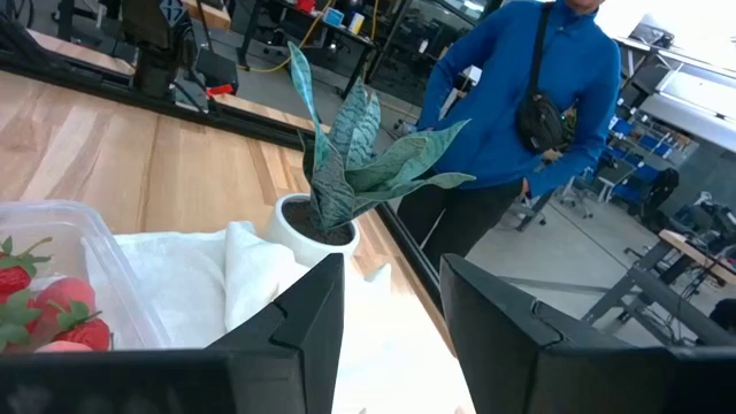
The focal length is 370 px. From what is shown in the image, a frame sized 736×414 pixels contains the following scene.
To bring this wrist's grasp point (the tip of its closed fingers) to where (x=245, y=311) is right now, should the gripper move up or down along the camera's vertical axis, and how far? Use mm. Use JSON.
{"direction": "down", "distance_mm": 69}

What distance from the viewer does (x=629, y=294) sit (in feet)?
8.513

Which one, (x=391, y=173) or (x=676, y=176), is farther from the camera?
(x=676, y=176)

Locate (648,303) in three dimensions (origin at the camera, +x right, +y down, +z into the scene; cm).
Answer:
(199.0, 69.0, 261.7)

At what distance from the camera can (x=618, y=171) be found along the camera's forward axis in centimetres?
472.9

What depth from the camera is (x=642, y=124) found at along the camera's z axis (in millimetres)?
4628

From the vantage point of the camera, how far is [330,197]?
1.163ft

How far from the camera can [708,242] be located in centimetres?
237.9

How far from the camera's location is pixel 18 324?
0.229 meters

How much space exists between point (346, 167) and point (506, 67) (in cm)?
89.0

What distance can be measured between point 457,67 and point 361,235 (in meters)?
0.864

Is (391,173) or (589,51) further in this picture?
(589,51)

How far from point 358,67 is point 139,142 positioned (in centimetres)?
396.0

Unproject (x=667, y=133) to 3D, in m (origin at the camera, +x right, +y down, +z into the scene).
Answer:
(3.648, -0.867, 4.483)

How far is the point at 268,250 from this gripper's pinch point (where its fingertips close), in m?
0.240

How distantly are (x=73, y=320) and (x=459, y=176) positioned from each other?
29.1cm

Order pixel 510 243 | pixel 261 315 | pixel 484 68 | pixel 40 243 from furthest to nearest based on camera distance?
pixel 510 243
pixel 484 68
pixel 40 243
pixel 261 315

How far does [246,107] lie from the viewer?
0.729 meters

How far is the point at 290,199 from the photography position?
1.357 feet

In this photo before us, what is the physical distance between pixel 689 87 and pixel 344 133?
5608mm

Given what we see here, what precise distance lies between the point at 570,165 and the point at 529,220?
8.881ft

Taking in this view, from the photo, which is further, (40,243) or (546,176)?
(546,176)

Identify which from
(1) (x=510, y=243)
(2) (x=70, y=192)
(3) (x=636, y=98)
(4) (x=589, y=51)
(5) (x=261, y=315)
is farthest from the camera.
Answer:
(3) (x=636, y=98)

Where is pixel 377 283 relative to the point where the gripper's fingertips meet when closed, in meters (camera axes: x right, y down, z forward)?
(0.000, 0.058, 0.257)

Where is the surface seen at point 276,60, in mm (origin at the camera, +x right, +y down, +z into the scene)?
(-961, -1547, 3973)

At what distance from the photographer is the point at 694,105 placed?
4302 millimetres

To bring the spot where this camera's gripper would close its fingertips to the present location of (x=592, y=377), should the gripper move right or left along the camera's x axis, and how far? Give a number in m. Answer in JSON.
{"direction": "right", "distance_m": 0.019}
